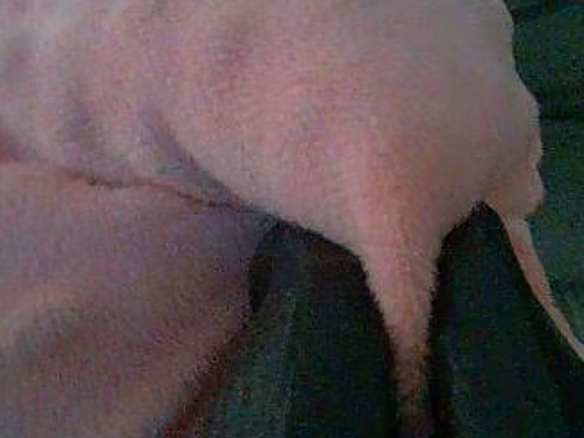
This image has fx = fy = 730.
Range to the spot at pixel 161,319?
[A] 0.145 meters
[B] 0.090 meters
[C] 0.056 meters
B
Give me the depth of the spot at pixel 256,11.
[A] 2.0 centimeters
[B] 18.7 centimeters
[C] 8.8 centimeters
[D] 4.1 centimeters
C
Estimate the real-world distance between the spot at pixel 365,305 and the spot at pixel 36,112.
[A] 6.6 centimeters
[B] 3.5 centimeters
A
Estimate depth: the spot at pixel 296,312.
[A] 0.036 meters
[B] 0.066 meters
B
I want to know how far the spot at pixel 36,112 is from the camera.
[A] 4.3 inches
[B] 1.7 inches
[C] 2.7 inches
A
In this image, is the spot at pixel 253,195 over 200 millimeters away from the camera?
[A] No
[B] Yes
A
